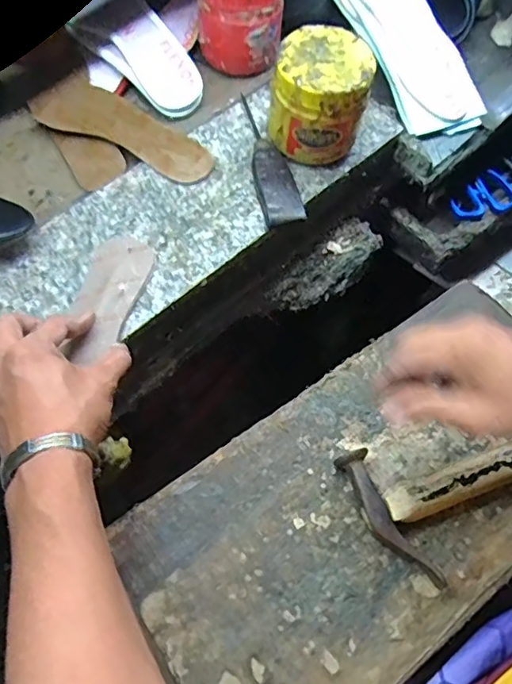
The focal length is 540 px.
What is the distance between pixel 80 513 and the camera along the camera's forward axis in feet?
1.07

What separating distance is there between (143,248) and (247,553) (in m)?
0.30

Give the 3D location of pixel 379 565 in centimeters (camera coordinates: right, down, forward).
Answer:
(10.8, 19.6, 47.4)

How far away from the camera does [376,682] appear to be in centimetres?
43.0

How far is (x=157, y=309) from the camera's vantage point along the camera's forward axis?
1.635 ft

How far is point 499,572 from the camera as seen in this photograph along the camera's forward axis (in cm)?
47.4

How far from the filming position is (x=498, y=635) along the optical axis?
1.514ft

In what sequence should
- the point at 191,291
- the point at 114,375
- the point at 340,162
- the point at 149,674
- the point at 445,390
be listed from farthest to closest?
the point at 340,162, the point at 191,291, the point at 114,375, the point at 445,390, the point at 149,674

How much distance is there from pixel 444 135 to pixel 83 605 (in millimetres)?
580

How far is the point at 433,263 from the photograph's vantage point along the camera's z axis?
68.0cm

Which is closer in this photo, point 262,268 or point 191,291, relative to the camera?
point 191,291

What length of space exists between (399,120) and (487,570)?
1.563 feet

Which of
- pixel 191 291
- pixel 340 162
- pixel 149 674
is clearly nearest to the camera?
pixel 149 674

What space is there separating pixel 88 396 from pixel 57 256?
0.18m

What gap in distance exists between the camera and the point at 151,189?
1.795 ft

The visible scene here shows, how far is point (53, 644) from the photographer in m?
0.27

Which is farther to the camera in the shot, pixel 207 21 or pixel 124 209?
pixel 207 21

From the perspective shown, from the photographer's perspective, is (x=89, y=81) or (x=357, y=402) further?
(x=89, y=81)

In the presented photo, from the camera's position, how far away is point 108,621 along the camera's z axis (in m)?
0.29

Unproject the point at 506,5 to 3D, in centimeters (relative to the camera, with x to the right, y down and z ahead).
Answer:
(33.0, -44.3, 71.1)

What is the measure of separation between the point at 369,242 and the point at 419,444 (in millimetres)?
244

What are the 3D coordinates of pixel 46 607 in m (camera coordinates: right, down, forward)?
(-0.110, 0.140, 0.284)

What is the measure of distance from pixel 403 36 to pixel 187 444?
73.6 cm
